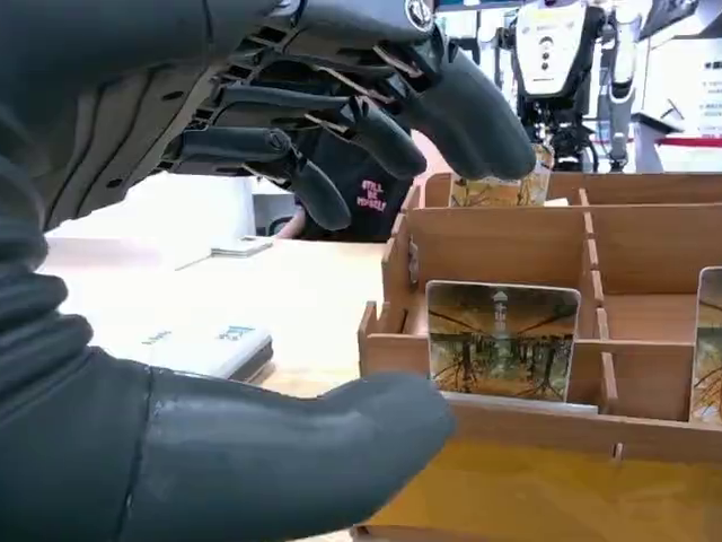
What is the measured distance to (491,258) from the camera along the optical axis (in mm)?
286

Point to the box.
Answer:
(665, 219)

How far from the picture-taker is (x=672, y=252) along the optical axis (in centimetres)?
26.6

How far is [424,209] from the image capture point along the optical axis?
0.29 meters

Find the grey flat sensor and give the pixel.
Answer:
(196,348)

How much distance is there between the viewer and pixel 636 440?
0.547ft

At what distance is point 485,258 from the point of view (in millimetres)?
287

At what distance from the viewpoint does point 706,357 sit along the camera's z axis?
181 millimetres

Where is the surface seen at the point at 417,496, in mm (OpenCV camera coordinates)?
(23, 91, 195)

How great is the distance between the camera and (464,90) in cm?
13.9

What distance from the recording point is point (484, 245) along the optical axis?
28.5cm

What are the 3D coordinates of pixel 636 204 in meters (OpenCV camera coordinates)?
(0.169, -0.040, 0.287)

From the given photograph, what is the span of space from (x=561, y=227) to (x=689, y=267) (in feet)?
0.25
